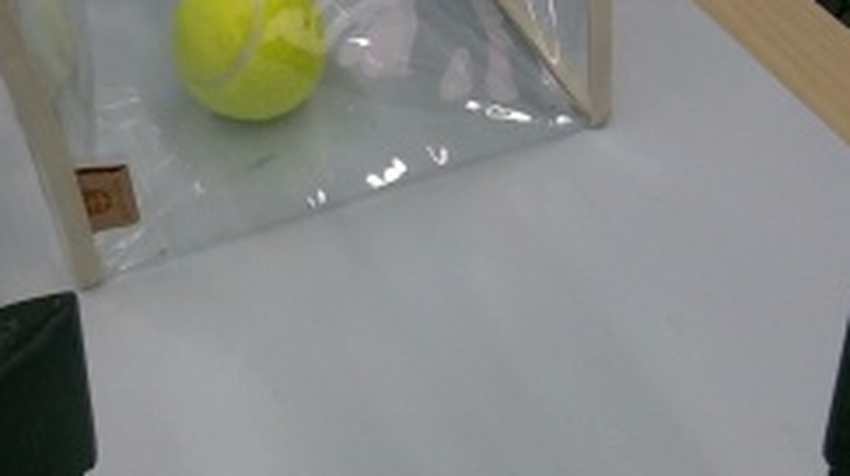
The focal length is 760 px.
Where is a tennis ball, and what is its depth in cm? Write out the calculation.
Position in the image: (250, 22)
Edge pixels: (176, 42), (323, 42)
Size in the image = 323 - 176 = 147 px
Actual size ≈ 6.0 cm
Distance = focal length · actual size / size in the image = 760 · 6.0 / 147 = 31.0 cm
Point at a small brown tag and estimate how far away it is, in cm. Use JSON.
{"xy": [103, 180], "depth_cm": 26.5}
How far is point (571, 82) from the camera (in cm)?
37.5
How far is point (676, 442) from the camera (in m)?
0.279
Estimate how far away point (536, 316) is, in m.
0.305
